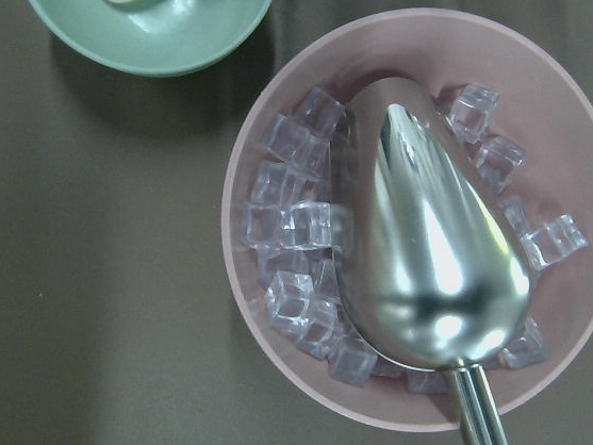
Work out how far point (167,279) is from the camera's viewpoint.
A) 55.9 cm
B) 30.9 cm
B
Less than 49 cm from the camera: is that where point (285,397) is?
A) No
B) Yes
B
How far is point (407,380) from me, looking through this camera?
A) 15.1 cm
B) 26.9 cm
B
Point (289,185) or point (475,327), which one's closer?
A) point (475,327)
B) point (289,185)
A
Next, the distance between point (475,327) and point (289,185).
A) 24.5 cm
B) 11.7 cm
B
